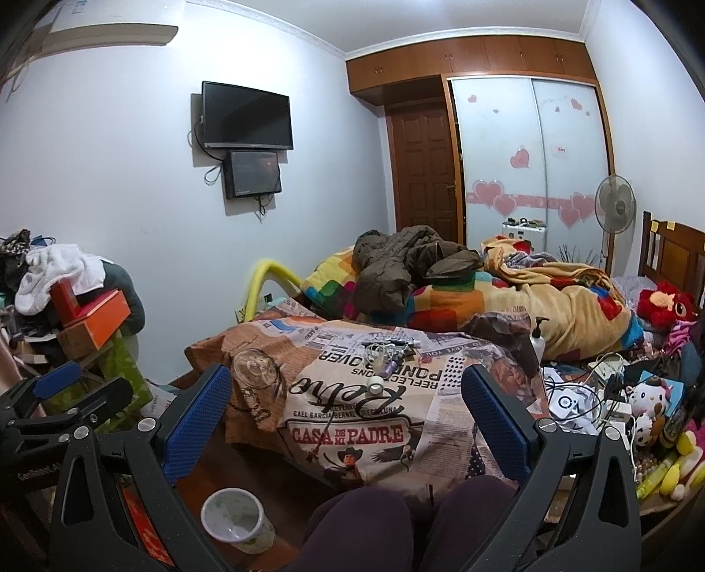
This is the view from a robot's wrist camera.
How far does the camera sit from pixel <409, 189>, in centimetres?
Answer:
303.8 centimetres from the camera.
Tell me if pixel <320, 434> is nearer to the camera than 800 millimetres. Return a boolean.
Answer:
True
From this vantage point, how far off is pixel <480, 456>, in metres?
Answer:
I'd say 0.379 metres.
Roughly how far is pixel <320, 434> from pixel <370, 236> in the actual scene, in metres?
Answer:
Estimated: 0.892 metres.
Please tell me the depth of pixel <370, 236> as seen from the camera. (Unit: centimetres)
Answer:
The depth is 120.7 centimetres.
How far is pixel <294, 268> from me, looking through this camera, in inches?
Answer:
I'd say 78.8 inches.
